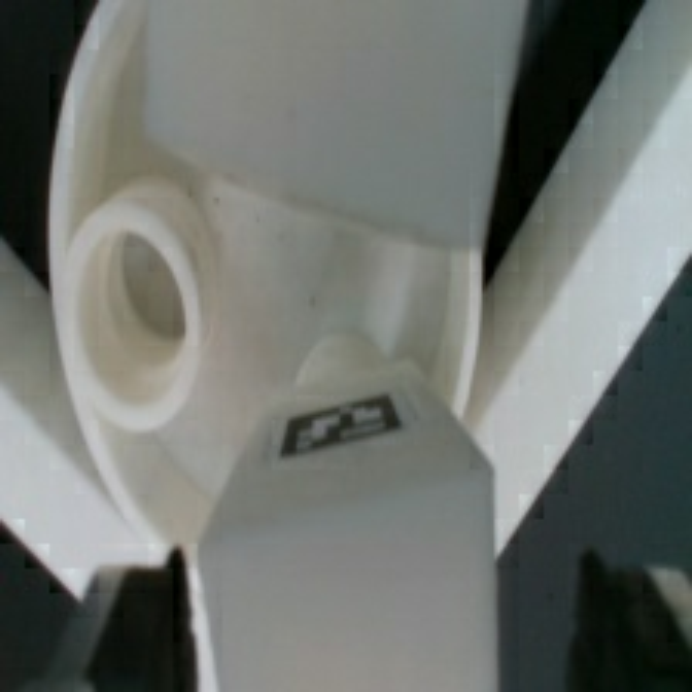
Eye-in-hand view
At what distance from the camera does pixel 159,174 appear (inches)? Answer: Its depth is about 5.3 in.
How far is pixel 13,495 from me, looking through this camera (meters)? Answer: Maybe 0.127 m.
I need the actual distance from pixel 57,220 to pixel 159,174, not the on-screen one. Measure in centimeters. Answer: roughly 2.7 cm
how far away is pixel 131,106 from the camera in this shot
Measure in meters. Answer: Around 0.130 m.
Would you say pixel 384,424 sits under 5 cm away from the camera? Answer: nope
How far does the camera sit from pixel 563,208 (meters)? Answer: Roughly 0.130 m.
